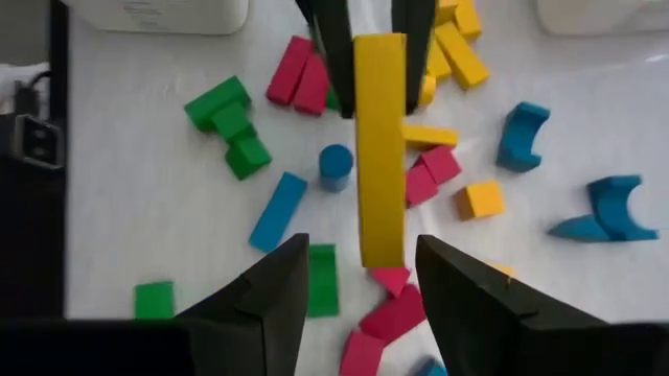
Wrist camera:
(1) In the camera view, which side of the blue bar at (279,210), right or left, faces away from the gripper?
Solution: left
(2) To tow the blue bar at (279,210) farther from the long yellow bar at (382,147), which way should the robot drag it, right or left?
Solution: left
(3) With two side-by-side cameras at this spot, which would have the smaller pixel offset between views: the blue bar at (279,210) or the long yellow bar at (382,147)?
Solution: the blue bar
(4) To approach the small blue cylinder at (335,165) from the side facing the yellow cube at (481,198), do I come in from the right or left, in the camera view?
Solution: right
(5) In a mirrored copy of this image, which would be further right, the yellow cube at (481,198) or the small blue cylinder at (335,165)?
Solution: the small blue cylinder
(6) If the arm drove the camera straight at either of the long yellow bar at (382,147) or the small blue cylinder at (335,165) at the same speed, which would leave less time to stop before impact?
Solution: the long yellow bar
